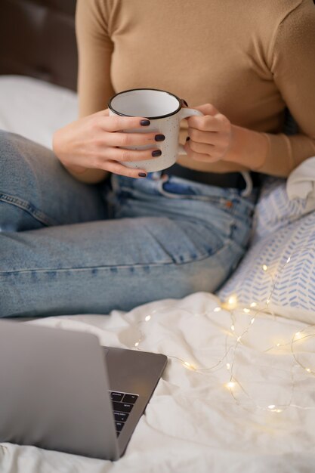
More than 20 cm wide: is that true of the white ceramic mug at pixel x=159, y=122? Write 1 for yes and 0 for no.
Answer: 0
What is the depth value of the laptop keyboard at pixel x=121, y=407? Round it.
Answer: Roughly 99 cm
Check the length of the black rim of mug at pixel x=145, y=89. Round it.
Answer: Roughly 9 cm
